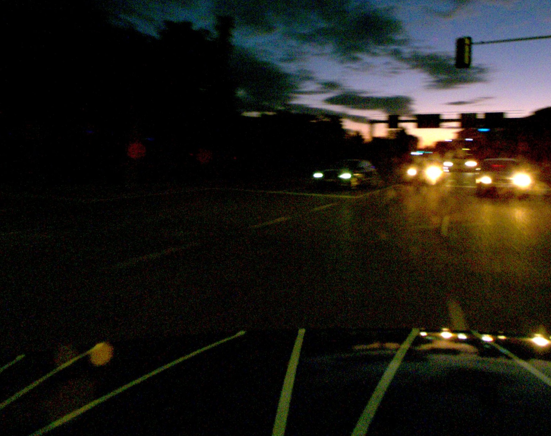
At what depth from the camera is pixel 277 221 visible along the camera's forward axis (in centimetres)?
887

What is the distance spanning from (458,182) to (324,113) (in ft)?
95.2

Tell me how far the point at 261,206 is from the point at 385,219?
4.17 m

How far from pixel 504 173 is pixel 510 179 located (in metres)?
0.38

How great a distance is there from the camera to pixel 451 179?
23.3 m

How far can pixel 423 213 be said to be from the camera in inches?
379

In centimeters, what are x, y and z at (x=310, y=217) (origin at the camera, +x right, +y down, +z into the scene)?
(103, -2, 924)

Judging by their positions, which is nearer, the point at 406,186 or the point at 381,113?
the point at 406,186

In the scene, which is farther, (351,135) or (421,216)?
(351,135)

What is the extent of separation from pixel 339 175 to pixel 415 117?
1655 inches

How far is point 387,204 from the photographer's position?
11.6 metres

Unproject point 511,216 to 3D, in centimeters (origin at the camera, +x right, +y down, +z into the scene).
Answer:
(673, 0, 907)

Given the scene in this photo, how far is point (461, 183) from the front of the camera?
19637mm

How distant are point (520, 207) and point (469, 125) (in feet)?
144

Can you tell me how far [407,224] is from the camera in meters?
8.27

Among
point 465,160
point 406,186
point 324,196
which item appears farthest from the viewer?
point 465,160

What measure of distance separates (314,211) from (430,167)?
11.6m

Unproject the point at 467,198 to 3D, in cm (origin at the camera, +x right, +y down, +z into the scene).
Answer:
(783, -74, 1297)

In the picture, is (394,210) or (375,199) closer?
(394,210)

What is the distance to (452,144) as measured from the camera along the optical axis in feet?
122

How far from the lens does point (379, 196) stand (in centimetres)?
1385

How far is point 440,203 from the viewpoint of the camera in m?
11.7

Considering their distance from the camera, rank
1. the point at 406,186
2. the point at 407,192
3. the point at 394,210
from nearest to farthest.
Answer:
1. the point at 394,210
2. the point at 407,192
3. the point at 406,186
